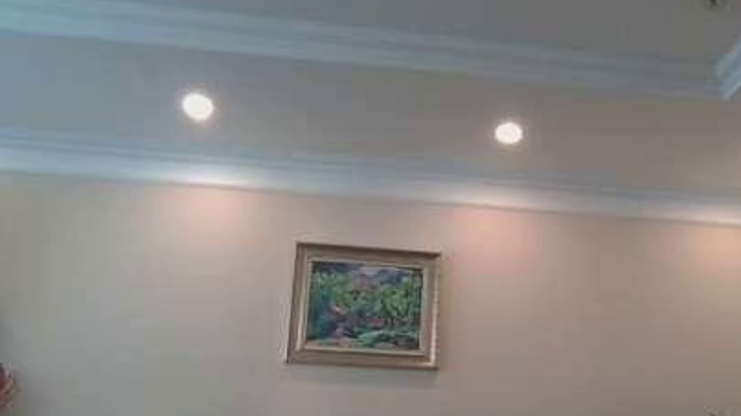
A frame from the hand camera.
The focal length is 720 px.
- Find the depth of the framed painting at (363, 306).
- 150.4 in
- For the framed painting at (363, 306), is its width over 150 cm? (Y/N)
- N
